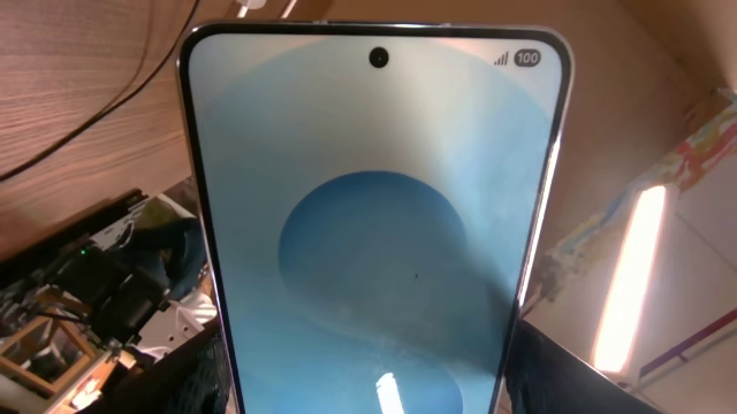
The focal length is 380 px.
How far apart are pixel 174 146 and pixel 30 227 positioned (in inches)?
9.18

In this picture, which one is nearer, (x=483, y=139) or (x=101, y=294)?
(x=483, y=139)

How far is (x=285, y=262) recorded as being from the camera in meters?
0.08

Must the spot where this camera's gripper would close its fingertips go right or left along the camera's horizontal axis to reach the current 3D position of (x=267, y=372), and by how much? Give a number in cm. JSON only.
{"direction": "left", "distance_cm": 2.5}

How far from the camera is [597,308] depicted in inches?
88.67

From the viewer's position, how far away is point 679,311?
6.335ft

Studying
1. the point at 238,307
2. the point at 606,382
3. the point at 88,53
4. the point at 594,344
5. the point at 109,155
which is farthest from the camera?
the point at 594,344

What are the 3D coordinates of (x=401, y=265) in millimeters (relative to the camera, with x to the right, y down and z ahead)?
(7, 13, 84)

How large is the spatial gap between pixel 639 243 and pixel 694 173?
0.58 metres

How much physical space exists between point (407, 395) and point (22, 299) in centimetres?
52.1

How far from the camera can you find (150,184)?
2.012 feet

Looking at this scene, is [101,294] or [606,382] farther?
[101,294]

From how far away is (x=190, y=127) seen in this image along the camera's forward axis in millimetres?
71

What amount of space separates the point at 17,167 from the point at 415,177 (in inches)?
15.65

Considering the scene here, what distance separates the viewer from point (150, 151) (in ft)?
1.72

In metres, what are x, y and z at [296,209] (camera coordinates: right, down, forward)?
(-0.015, 0.000, 0.079)

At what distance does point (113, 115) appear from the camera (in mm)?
388

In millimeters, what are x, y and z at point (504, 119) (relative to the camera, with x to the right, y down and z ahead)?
(26, -17, 72)

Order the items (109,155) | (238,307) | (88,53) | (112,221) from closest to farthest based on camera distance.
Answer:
(238,307) < (88,53) < (109,155) < (112,221)

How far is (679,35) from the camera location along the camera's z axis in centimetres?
71.2

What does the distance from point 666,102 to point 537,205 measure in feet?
3.10

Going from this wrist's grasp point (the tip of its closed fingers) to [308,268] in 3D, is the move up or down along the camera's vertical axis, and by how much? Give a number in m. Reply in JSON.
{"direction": "up", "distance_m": 0.020}

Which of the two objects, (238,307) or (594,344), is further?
(594,344)

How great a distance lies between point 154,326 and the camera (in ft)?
1.50

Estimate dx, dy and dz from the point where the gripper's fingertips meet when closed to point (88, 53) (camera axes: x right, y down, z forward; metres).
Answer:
(-0.227, -0.159, 0.204)

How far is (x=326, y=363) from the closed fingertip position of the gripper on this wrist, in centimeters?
1.2

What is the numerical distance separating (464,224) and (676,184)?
2677mm
